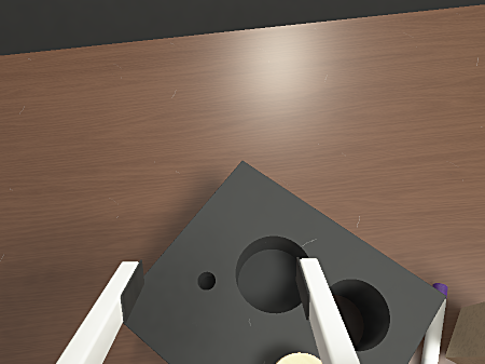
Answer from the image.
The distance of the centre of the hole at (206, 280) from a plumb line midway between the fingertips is 2.4cm.
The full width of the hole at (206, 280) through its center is 1.2cm.
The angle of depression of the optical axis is 65°.
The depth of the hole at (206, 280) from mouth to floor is 1.4cm.
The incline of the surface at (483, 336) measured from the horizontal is 90°.
